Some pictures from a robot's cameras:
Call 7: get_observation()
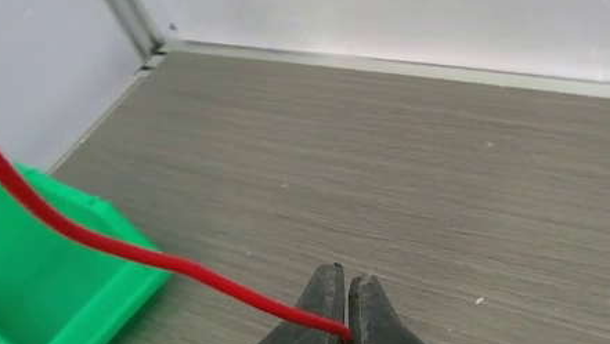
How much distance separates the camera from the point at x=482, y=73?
The point at x=482, y=73 is at a depth of 544 mm.
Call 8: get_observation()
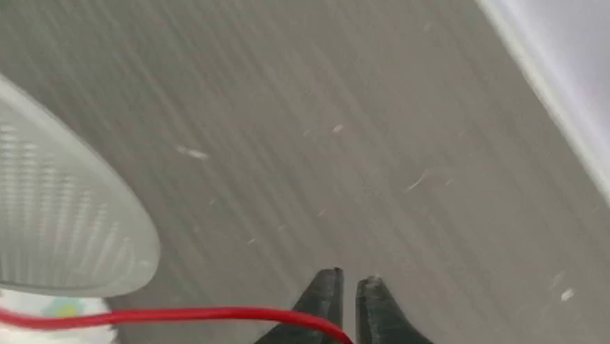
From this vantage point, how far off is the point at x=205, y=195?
The point at x=205, y=195 is at a depth of 474 mm.
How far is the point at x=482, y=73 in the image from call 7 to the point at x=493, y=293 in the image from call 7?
Measured in 3D, the distance from the point at x=482, y=73 in the image from call 7 to the point at x=493, y=293 in the image from call 7 is 239 mm.
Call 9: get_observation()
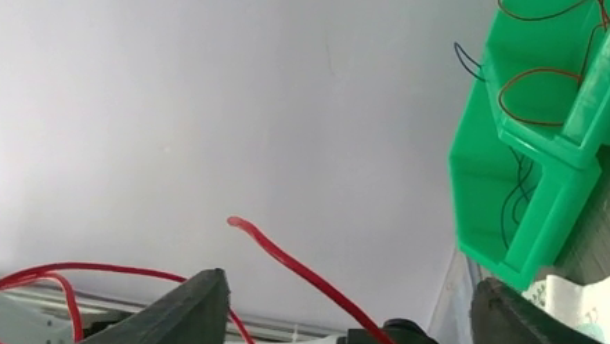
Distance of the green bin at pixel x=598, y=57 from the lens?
The green bin at pixel x=598, y=57 is at a depth of 369 mm.
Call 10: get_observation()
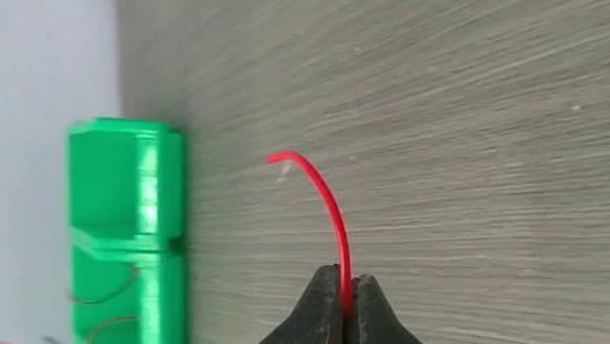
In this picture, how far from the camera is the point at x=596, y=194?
Relative to the camera, the point at x=596, y=194 sits at a depth of 217 mm.
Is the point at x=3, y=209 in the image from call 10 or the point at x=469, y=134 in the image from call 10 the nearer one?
In the comparison between the point at x=3, y=209 in the image from call 10 and the point at x=469, y=134 in the image from call 10, the closer to the camera is the point at x=469, y=134 in the image from call 10.
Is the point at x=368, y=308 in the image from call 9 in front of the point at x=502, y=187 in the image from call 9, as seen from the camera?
No.
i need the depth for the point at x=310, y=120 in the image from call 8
The range from the camera to the point at x=310, y=120 in the image from call 8 is 515 mm.
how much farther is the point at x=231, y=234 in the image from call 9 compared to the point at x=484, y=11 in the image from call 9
The distance from the camera to the point at x=231, y=234 in the image from call 9 exceeds that to the point at x=484, y=11 in the image from call 9 by 186 mm.
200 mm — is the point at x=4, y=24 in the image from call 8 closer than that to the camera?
No.
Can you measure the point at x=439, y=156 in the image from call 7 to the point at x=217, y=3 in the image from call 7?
The estimated distance from the point at x=217, y=3 in the image from call 7 to the point at x=439, y=156 in the image from call 7 is 348 mm.
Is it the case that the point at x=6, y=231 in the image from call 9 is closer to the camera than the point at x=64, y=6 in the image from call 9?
No.
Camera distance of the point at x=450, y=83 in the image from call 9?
From the lens, the point at x=450, y=83 in the image from call 9 is about 703 mm away.
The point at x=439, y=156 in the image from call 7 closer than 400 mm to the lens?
No.
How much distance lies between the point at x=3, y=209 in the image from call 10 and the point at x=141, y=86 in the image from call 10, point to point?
As the crow flies, the point at x=3, y=209 in the image from call 10 to the point at x=141, y=86 in the image from call 10 is 264 mm.
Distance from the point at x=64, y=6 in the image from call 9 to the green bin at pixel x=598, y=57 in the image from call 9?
The distance separating the green bin at pixel x=598, y=57 in the image from call 9 and the point at x=64, y=6 in the image from call 9 is roughly 586 mm.
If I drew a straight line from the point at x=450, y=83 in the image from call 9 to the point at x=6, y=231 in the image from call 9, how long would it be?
The distance separating the point at x=450, y=83 in the image from call 9 and the point at x=6, y=231 in the image from call 9 is roughly 651 mm.
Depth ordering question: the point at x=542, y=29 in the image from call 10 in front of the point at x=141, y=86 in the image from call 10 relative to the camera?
Yes.
